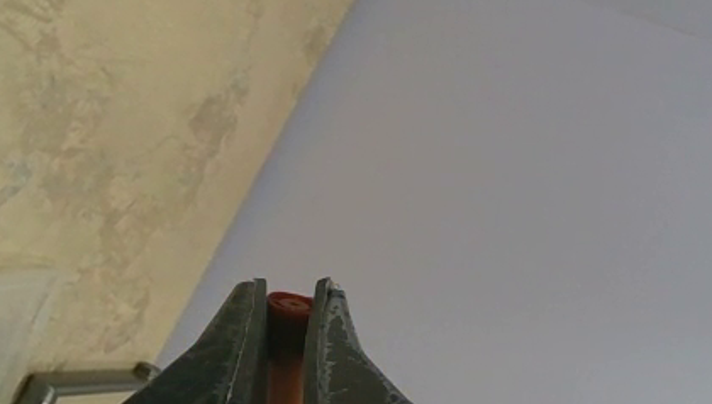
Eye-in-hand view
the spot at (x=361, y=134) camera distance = 84 centimetres.
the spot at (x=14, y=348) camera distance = 56 centimetres.
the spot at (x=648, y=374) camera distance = 72 centimetres.
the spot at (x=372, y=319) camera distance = 78 centimetres.
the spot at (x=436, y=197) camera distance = 81 centimetres.
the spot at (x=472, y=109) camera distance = 83 centimetres.
